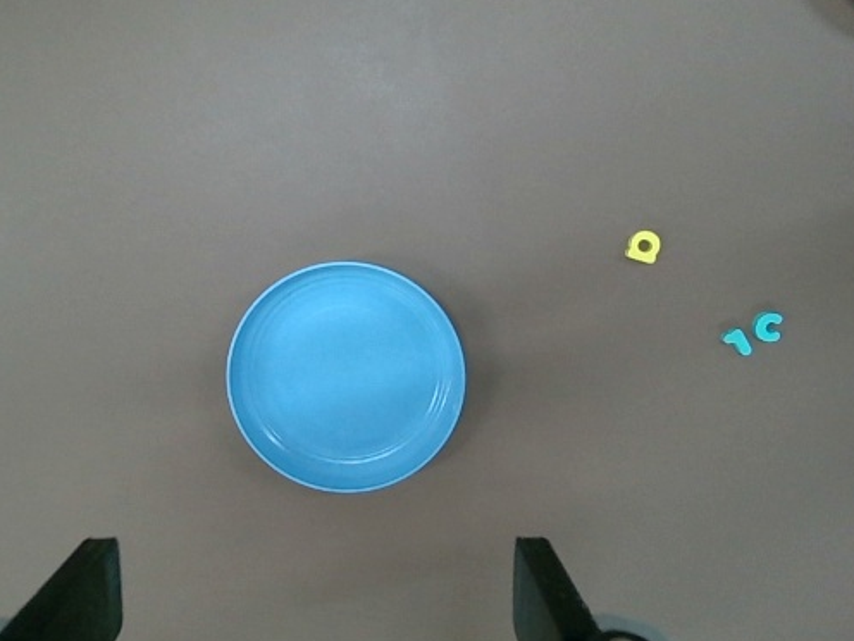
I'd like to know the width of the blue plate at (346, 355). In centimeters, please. The width of the blue plate at (346, 355) is 19.7 centimeters.
